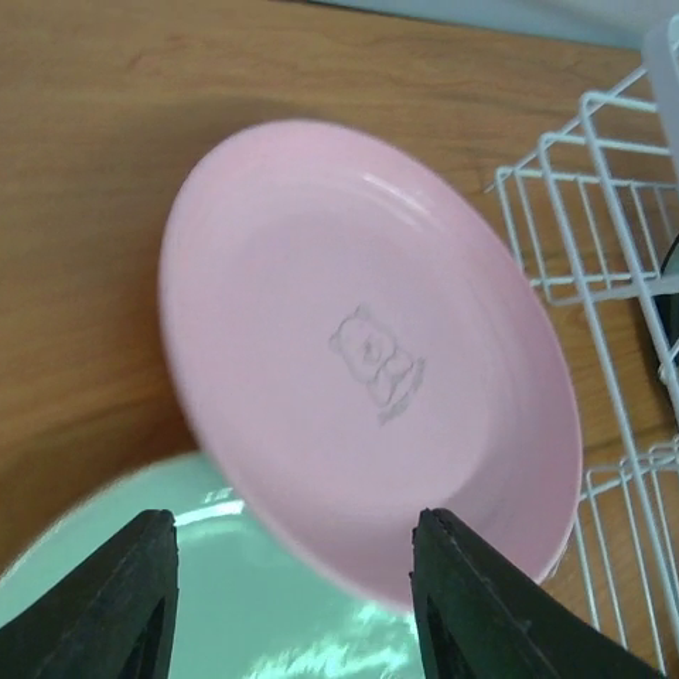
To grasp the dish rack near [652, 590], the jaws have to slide right.
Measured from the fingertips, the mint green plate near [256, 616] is 11.6 centimeters away.
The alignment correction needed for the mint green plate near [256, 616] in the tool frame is 1.2 centimeters to the left and 9.6 centimeters down.
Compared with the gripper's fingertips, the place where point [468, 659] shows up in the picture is lower.
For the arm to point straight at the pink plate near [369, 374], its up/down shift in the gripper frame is 3.6 centimeters down.
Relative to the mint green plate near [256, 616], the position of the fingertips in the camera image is higher.
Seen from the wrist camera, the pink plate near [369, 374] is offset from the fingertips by 3.2 centimeters to the right.
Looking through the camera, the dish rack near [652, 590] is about 31.2 centimeters away.
